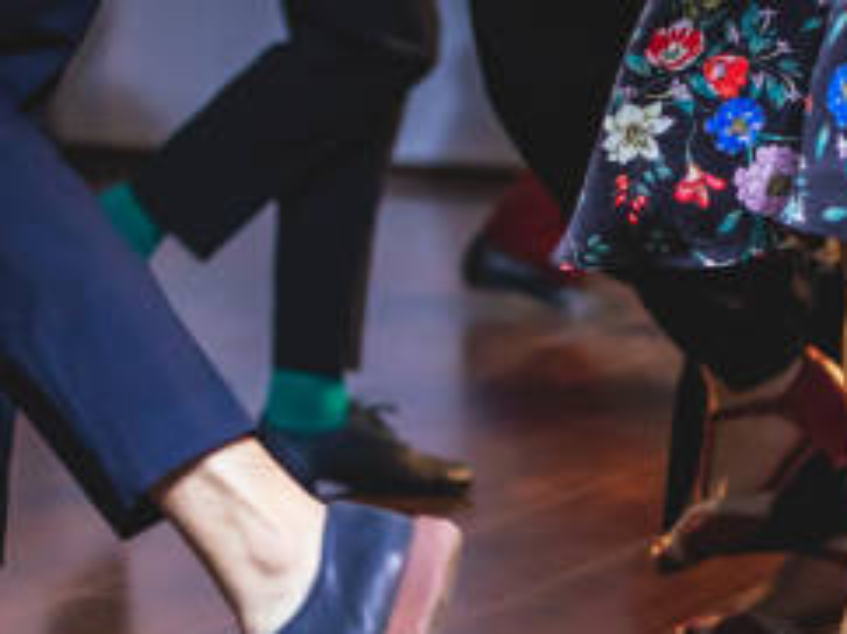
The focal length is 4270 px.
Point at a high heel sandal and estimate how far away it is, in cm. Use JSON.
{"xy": [785, 488], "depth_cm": 347.2}
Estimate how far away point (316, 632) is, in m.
2.702
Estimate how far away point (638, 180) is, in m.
2.711
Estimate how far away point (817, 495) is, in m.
3.453
